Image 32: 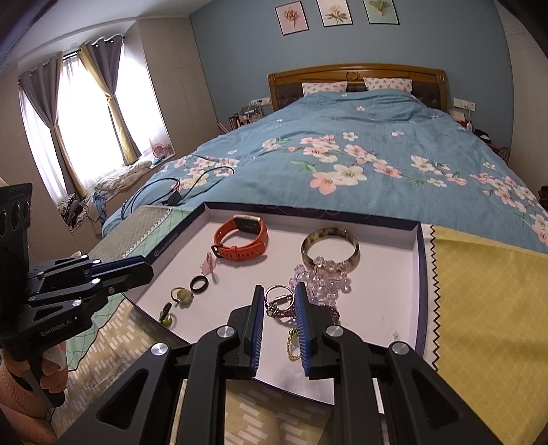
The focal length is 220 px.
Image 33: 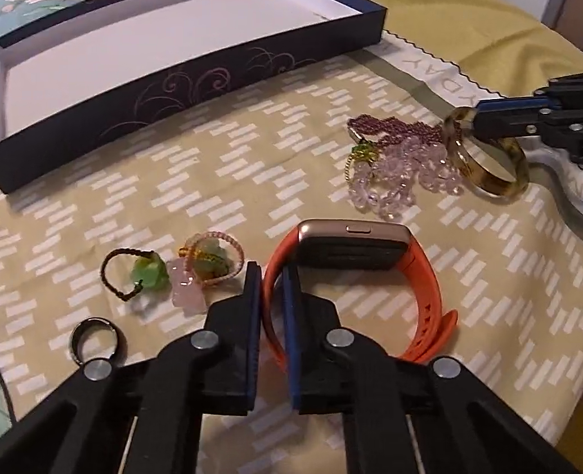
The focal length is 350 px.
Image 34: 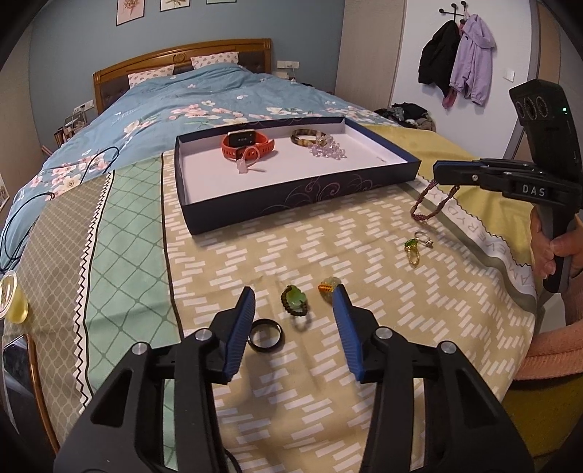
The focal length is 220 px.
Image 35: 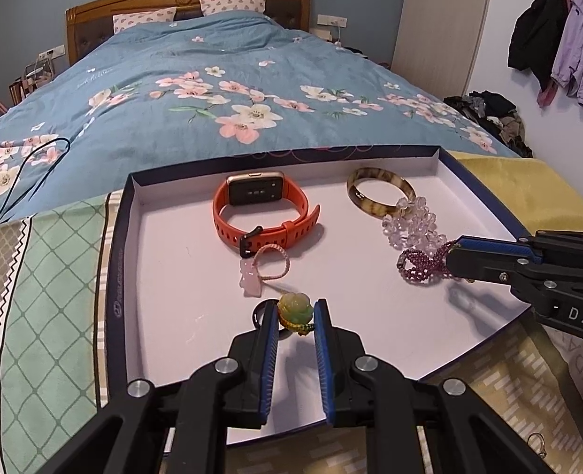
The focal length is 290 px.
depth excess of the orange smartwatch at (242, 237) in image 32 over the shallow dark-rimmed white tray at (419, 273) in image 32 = 121 mm
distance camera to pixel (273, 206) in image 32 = 273 mm
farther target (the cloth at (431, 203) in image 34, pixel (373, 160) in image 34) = pixel (373, 160) in image 34
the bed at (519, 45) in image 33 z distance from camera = 277 mm
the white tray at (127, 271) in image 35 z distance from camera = 153 mm
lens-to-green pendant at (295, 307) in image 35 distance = 125 mm
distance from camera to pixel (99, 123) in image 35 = 418 mm
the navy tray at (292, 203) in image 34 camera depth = 211 mm
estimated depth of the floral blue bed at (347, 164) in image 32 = 542 mm
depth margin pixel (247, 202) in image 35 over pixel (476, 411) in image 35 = 161 mm
